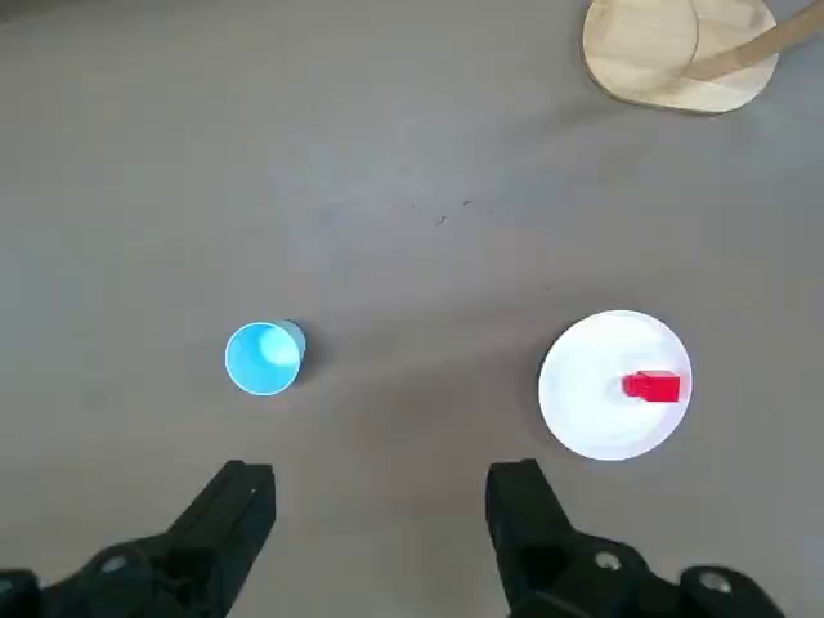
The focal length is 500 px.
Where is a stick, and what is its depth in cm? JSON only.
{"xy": [760, 46], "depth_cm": 52.1}
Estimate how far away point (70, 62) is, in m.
0.54
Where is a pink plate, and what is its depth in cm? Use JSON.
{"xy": [591, 412], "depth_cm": 59.9}
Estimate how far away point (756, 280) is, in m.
0.59
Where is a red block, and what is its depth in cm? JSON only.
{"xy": [653, 385], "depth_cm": 57.4}
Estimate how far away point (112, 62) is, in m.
0.54
